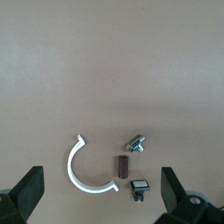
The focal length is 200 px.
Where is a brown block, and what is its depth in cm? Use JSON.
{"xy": [123, 166], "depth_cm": 57.2}
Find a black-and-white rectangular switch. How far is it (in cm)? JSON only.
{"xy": [139, 187], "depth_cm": 58.6}
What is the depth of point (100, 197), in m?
0.598
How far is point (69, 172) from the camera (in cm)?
55.4
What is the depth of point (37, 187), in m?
0.142
